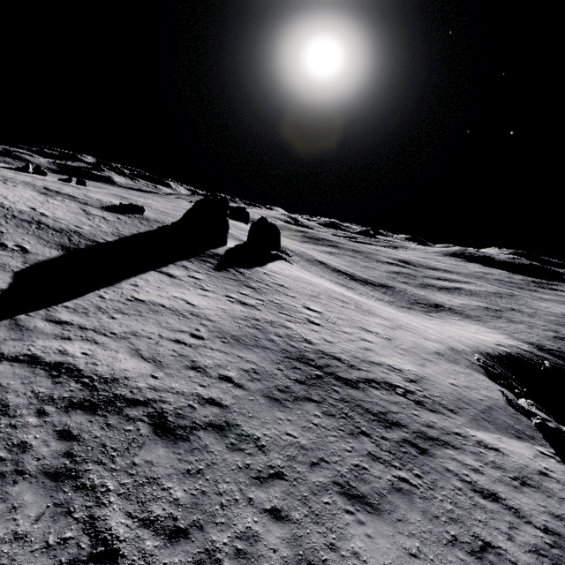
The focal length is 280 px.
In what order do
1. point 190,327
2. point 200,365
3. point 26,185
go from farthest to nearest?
point 26,185 → point 190,327 → point 200,365

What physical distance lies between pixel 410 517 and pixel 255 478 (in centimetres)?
443

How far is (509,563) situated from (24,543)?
435 inches

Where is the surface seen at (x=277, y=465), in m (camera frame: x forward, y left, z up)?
(8.26, 0.14, -5.35)

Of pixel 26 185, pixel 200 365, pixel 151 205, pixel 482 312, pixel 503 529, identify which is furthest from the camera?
pixel 482 312

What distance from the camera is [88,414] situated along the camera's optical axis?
320 inches

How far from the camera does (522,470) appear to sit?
35.3ft

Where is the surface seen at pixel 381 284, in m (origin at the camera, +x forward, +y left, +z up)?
(79.56, -27.97, -0.62)

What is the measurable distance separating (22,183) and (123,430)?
4273cm

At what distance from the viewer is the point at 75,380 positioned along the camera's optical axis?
920 cm

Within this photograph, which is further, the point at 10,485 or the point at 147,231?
the point at 147,231

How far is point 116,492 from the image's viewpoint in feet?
21.1

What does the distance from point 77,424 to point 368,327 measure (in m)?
19.6

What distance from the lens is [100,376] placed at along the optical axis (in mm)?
9688

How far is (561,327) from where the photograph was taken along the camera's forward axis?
6994 cm

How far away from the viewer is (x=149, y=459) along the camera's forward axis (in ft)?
24.2

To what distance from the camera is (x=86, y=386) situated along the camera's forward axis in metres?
9.10

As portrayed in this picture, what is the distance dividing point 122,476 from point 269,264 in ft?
106

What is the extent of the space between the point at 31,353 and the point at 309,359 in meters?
11.4

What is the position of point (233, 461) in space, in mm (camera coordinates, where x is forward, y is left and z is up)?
(8008, 1389, -5067)

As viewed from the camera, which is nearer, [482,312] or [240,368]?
[240,368]

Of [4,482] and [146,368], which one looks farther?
[146,368]

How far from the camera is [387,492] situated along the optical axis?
8.39m
